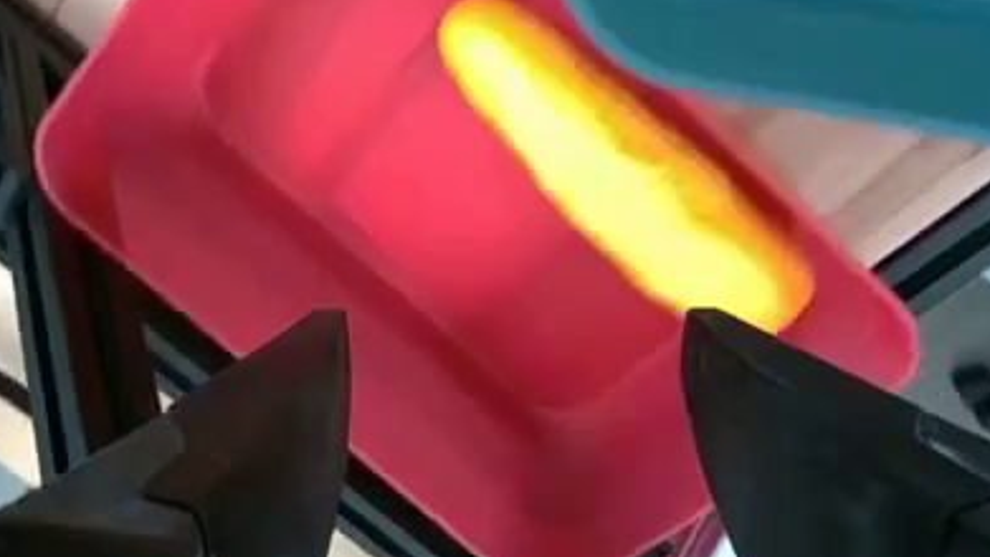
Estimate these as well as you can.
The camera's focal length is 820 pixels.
Is it false that the red basket at column 256, row 226 sits left of the photo's centre?
=> no
Suppose the image is mirrored so that its top and bottom trade places. Is the red basket at column 256, row 226 then on the right or left side?
=> left
